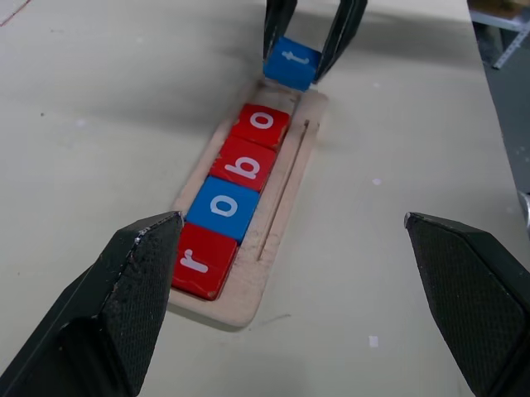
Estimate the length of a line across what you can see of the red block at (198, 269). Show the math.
True size ≈ 3.0 cm
Edge pixels: (190, 293), (213, 232)
Size in the image = √((213 - 190)² + (293 - 232)²) = 65 px
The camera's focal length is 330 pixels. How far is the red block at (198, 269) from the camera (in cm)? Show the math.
Depth = focal length × true size / size in the image = 330 × 3.0 / 65 = 15.2 cm
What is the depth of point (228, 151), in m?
0.184
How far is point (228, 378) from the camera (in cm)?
13.1
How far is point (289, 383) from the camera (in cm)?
13.3
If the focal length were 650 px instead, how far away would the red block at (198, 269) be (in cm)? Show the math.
Depth = focal length × true size / size in the image = 650 × 3.0 / 65 = 30.0 cm
